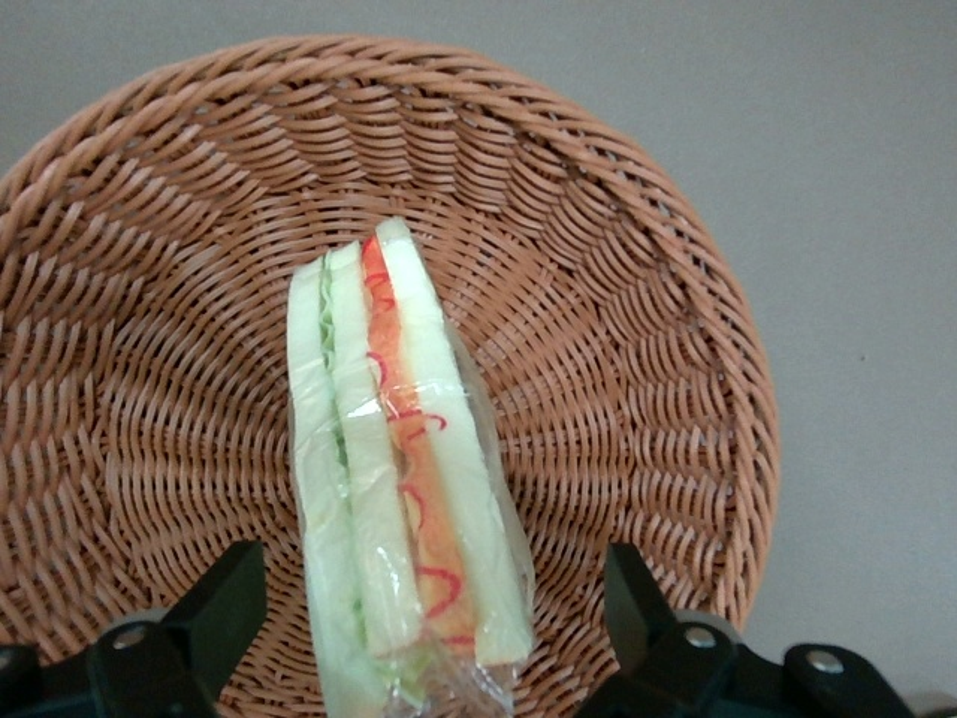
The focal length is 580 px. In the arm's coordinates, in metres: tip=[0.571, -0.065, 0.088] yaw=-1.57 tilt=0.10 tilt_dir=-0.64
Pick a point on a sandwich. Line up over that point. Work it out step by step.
Sandwich: pixel (401, 477)
Going straight down, the gripper lands at: (439, 552)
Gap right in the image ≈ -0.009 m
Gap up in the image ≈ 0.028 m
Image right, in the arm's axes = (cos(yaw), sin(yaw)) = (cos(-1.57), sin(-1.57)) = (0.001, -1.000)
Image up, in the arm's axes = (-sin(yaw), cos(yaw)) = (1.000, 0.001)
Move = gap right × image right + gap up × image up = -0.009 × (0.001, -1.000) + 0.028 × (1.000, 0.001) = (0.028, 0.009) m
Goal = tip + move = (0.571, -0.065) + (0.028, 0.009) = (0.599, -0.056) m
Distance to move = √(0.028² + 0.009²) = 0.029 m
Lined up before moving (within 0.02 m)? 0.029 ≥ 0.02, so no
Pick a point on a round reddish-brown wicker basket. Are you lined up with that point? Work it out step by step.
Round reddish-brown wicker basket: pixel (135, 298)
Going straight down, the gripper lands at: (439, 552)
Gap right in the image ≈ -0.118 m
Gap up in the image ≈ 0.075 m
Image right, in the arm's axes = (cos(yaw), sin(yaw)) = (cos(-1.57), sin(-1.57)) = (0.001, -1.000)
Image up, in the arm's axes = (-sin(yaw), cos(yaw)) = (1.000, 0.001)
Move = gap right × image right + gap up × image up = -0.118 × (0.001, -1.000) + 0.075 × (1.000, 0.001) = (0.075, 0.118) m
Goal = tip + move = (0.571, -0.065) + (0.075, 0.118) = (0.646, 0.053) m
Distance to move = √(0.075² + 0.118²) = 0.140 m
Lined up (within 0.02 m)? 0.140 ≥ 0.02, so no
